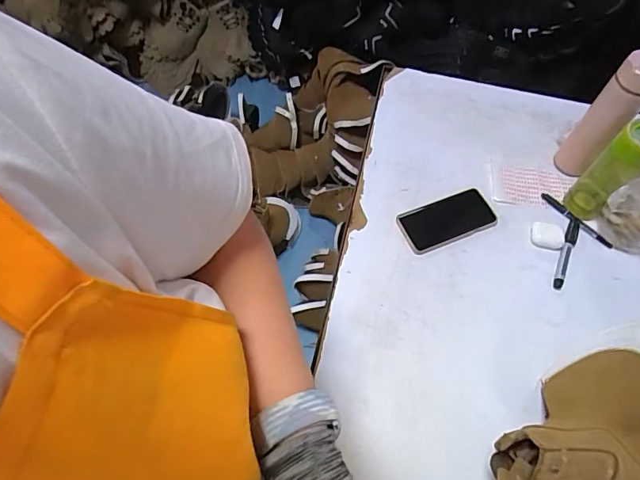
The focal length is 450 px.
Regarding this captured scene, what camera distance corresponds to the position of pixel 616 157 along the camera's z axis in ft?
2.24

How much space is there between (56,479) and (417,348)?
53.9 cm

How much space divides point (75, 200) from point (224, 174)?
11.6cm

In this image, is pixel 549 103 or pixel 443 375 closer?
pixel 443 375

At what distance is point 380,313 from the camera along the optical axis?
681 millimetres

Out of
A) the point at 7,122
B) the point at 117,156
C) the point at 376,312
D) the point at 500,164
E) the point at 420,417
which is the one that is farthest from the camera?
the point at 500,164

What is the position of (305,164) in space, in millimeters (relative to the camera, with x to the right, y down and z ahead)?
(-55, -297, 1761)

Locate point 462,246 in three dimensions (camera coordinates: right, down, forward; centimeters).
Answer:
(24.2, 1.1, 74.2)

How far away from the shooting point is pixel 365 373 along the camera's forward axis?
64.2cm

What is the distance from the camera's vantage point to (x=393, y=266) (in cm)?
72.1

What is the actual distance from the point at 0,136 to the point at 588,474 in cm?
54.7

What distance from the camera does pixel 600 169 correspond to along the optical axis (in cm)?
72.4

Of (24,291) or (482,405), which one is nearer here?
(24,291)

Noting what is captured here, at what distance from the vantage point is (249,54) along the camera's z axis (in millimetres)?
2096

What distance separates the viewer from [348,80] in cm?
158.8

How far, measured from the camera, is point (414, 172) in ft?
2.72

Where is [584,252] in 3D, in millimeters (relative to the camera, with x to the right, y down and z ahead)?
(457, 21, 749)

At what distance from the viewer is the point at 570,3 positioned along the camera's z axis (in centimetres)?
151.1

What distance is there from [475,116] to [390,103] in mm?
182

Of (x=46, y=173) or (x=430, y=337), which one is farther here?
(x=430, y=337)

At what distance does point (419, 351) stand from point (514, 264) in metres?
0.23

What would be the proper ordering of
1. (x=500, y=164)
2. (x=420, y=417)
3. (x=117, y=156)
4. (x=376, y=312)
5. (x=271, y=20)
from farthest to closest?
(x=271, y=20), (x=500, y=164), (x=376, y=312), (x=420, y=417), (x=117, y=156)

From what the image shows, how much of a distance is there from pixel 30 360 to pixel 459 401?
22.29 inches
